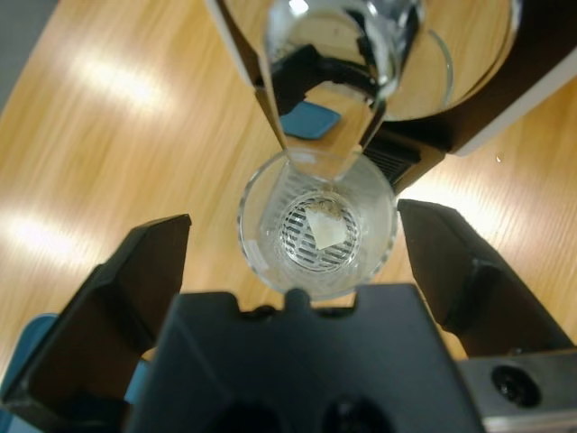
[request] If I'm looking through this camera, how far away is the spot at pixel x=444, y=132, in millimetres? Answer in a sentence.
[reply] The estimated depth of the spot at pixel x=444, y=132 from the camera is 96 mm.
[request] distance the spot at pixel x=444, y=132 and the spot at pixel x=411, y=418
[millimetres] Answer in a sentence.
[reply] Going straight from the spot at pixel x=444, y=132 to the spot at pixel x=411, y=418 covers 93 mm.
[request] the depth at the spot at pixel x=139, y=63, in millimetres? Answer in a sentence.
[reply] Seen from the camera, the spot at pixel x=139, y=63 lies at a depth of 262 mm.
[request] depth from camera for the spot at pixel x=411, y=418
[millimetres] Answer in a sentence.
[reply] Looking through the camera, the spot at pixel x=411, y=418 is about 38 mm away.
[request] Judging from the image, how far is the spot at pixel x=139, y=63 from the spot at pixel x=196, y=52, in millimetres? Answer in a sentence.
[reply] The spot at pixel x=196, y=52 lies at a distance from the spot at pixel x=139, y=63 of about 60 mm.
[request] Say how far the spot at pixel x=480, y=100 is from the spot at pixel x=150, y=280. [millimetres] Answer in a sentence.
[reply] The Euclidean distance from the spot at pixel x=480, y=100 to the spot at pixel x=150, y=280 measures 115 mm.
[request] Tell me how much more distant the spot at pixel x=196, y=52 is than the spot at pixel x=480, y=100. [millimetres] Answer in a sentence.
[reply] The offset in depth of the spot at pixel x=196, y=52 relative to the spot at pixel x=480, y=100 is 179 mm.
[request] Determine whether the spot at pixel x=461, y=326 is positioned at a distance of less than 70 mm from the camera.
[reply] No
